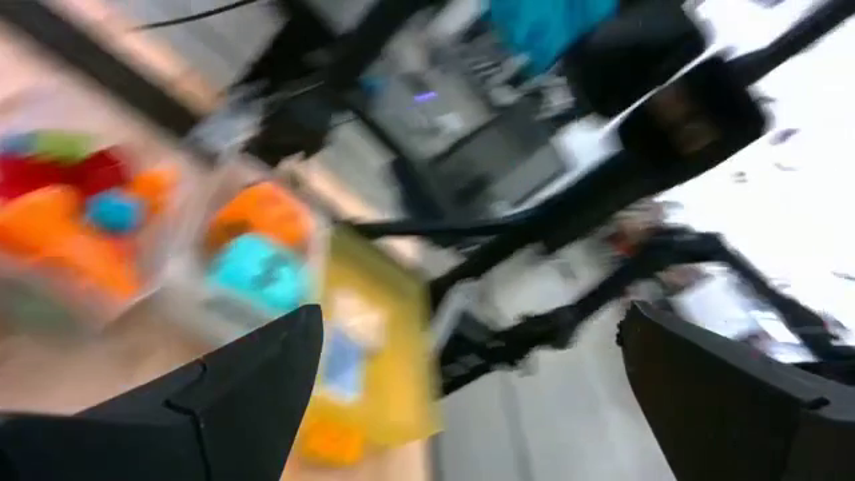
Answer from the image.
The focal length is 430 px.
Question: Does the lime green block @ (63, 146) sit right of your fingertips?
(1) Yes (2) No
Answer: 2

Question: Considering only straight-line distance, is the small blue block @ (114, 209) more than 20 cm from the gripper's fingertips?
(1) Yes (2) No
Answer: 1

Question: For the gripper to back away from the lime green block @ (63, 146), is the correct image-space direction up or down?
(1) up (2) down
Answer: 2

